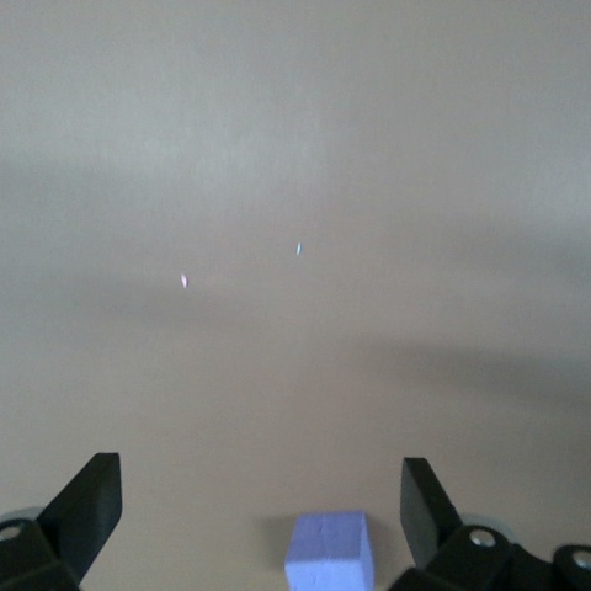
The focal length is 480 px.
(1) How far are the fingers' ends from the light blue block?
Solution: 24.8 cm
